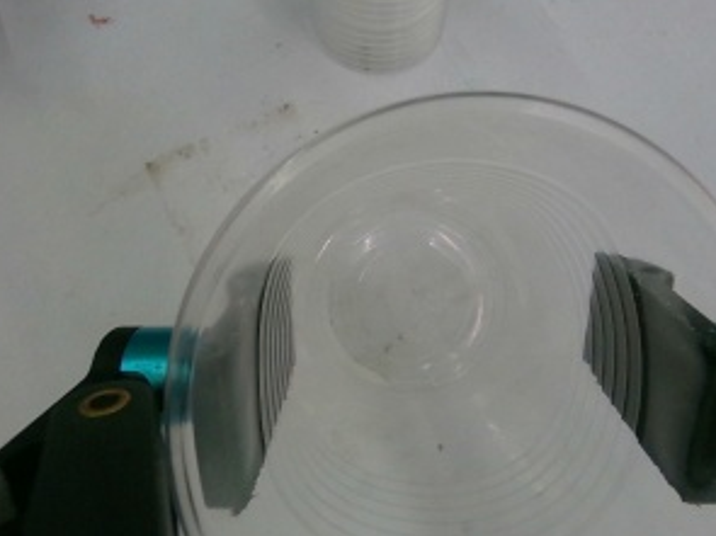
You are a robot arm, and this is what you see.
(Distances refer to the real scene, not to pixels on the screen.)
[INFO] the spot at (x=115, y=491) ↔ the spot at (x=256, y=178) distance: 21 cm.
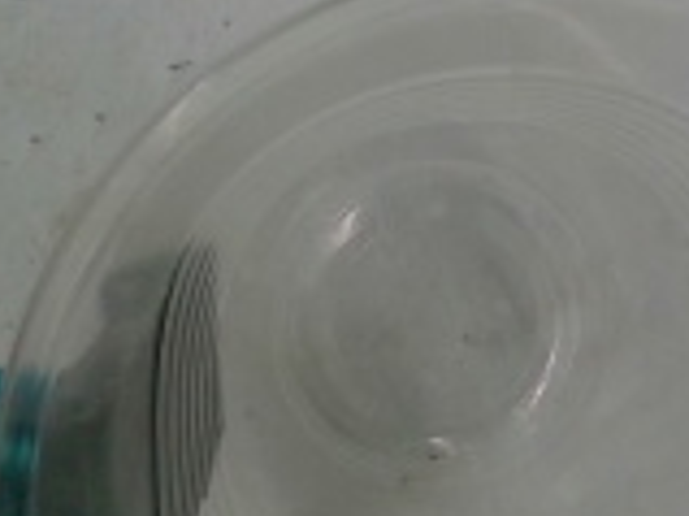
[INFO] the spot at (x=257, y=288) ↔ the spot at (x=656, y=357) distance: 7 cm.
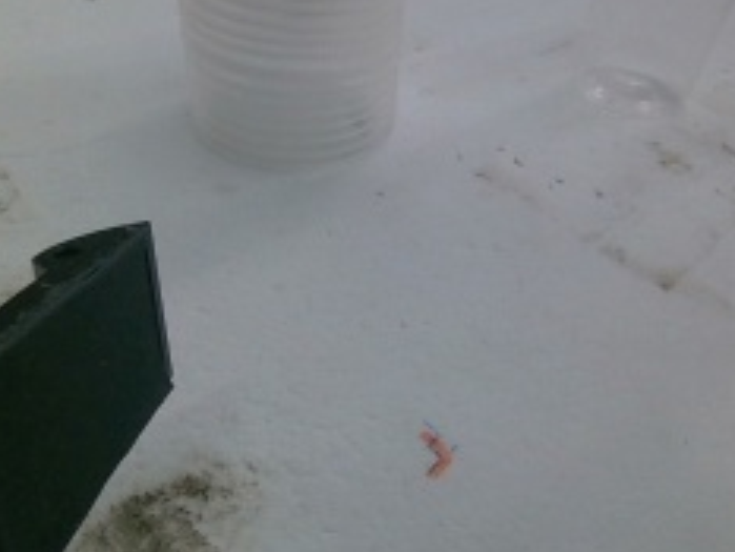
[INFO] the spot at (x=304, y=323) ↔ the small pink scrap located at (x=436, y=452) distance: 5 cm.
